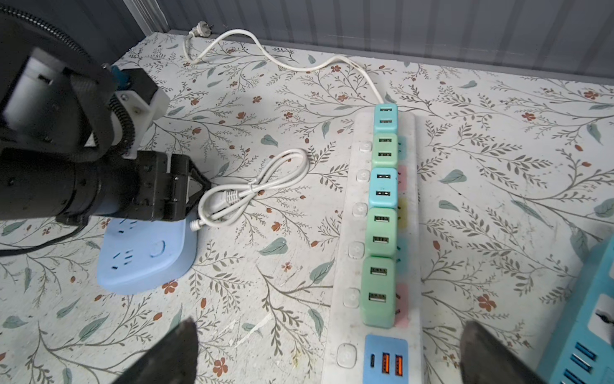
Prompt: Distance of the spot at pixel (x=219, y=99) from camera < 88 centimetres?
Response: yes

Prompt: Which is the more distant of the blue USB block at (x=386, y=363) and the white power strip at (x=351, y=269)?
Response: the white power strip

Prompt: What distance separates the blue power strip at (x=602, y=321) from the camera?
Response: 20.3 centimetres

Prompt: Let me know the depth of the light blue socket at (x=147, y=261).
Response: 32.0 centimetres

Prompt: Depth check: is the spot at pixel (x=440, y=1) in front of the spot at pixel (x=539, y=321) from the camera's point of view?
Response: no

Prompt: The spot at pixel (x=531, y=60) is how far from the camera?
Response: 40.7 centimetres

